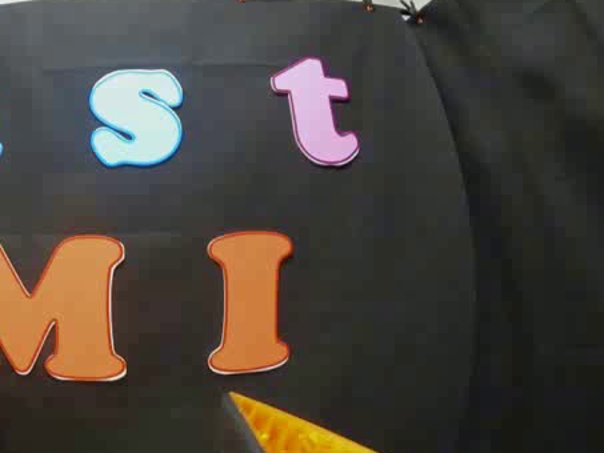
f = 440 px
What's the distance from my viewpoint to the spot at pixel [196, 19], in inches? Digits only.
36.6
Which of these two is further from the camera: the spot at pixel [168, 33], the spot at pixel [450, 89]?
spot at pixel [450, 89]
Depth check: which is nearer the camera, the spot at pixel [146, 117] or the spot at pixel [78, 425]?
spot at pixel [78, 425]
how far between the spot at pixel [168, 33] and the spot at pixel [356, 104]
I need it in inches. Digits only.
18.7
the depth at the spot at pixel [356, 104], in inches? Digits only.
39.7
Please give distance of the spot at pixel [196, 19] from the spot at pixel [146, 117]. I need it in inches. Digits only.
13.8
Say the depth of the spot at pixel [283, 243]. I need it in inches. Digits only.
33.5
